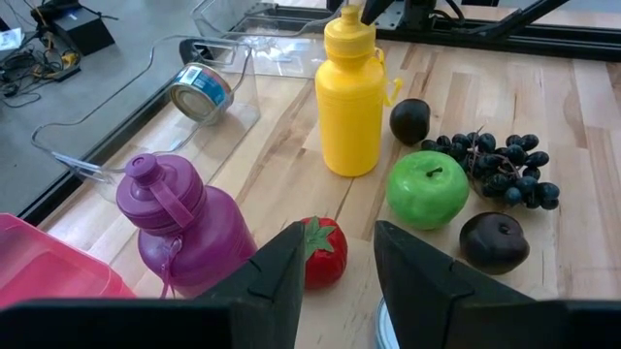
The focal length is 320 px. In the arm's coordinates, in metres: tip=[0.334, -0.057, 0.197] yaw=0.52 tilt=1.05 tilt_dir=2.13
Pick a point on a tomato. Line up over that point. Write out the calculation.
Tomato: at (320, 254)
Going straight down, the gripper lands: below the picture
Offset right in the picture ≈ -0.017 m
Offset up in the picture ≈ 0.069 m
Picture right, in the arm's axes = (cos(yaw), sin(yaw)) = (cos(0.52), sin(0.52)) = (0.868, 0.497)
Picture up, in the arm's axes = (-sin(yaw), cos(yaw)) = (-0.497, 0.868)
Move = offset right * picture right + offset up * picture up = -0.017 * (0.868, 0.497) + 0.069 * (-0.497, 0.868) = (-0.049, 0.051) m
Goal = tip + move = (0.334, -0.057) + (-0.049, 0.051) = (0.285, -0.006) m
Length of the move = sqrt((-0.049)^2 + 0.051^2) = 0.071 m
Lined up already (within 0.02 m)? 0.071 >= 0.02, so no
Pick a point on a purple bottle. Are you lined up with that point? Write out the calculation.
Purple bottle: at (184, 218)
Going straight down, the gripper lands: below the picture
Offset right in the picture ≈ -0.085 m
Offset up in the picture ≈ 0.038 m
Picture right, in the arm's axes = (cos(yaw), sin(yaw)) = (cos(0.52), sin(0.52)) = (0.868, 0.497)
Picture up, in the arm's axes = (-sin(yaw), cos(yaw)) = (-0.497, 0.868)
Move = offset right * picture right + offset up * picture up = -0.085 * (0.868, 0.497) + 0.038 * (-0.497, 0.868) = (-0.093, -0.009) m
Goal = tip + move = (0.334, -0.057) + (-0.093, -0.009) = (0.241, -0.066) m
Length of the move = sqrt((-0.093)^2 + (-0.009)^2) = 0.093 m
Lined up (within 0.02 m)? 0.093 >= 0.02, so no
